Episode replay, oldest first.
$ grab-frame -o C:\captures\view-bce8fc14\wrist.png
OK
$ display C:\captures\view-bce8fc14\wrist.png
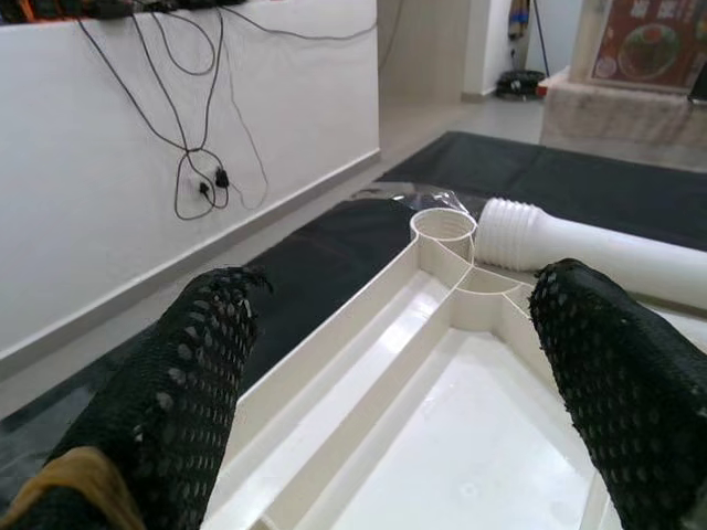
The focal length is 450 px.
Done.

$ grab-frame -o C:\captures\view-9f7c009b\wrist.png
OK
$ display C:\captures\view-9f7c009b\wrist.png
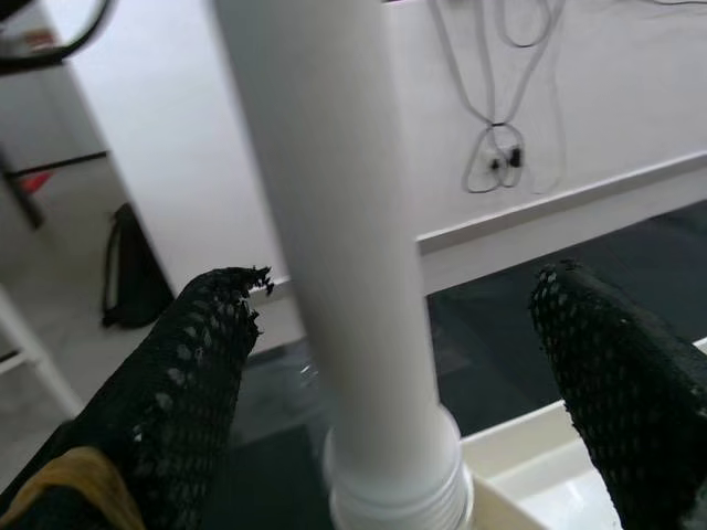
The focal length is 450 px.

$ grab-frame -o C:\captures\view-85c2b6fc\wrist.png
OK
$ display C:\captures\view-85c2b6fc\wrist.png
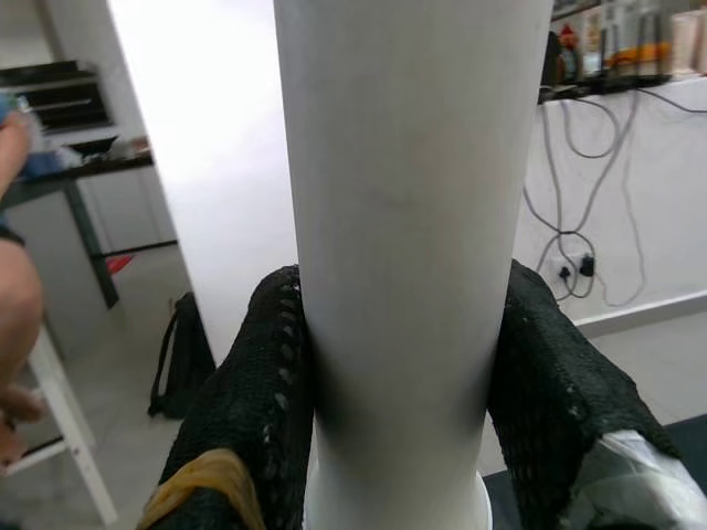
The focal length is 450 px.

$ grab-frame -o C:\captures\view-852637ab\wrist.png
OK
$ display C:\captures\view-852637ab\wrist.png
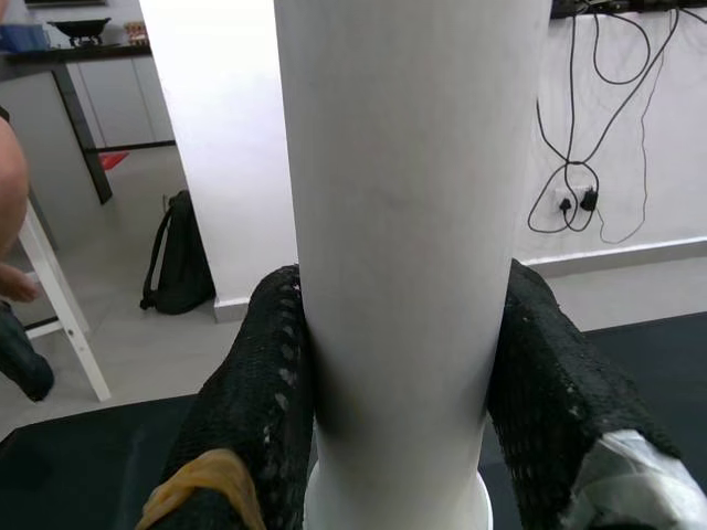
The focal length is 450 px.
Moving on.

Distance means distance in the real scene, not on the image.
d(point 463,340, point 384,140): 3.1 cm
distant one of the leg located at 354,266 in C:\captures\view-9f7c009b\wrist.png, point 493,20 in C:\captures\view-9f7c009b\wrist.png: point 493,20 in C:\captures\view-9f7c009b\wrist.png
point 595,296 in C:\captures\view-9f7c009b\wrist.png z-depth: 7.8 cm
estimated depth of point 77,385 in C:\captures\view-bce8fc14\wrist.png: 29.4 cm
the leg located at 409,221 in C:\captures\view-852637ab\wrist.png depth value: 5.7 cm
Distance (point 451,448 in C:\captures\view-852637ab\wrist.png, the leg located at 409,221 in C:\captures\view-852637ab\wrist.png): 4.4 cm
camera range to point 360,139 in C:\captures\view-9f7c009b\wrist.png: 9.0 cm
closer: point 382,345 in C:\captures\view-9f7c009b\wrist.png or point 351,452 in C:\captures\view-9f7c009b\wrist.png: point 382,345 in C:\captures\view-9f7c009b\wrist.png
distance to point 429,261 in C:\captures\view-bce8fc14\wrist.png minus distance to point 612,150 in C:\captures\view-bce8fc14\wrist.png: -45.7 cm
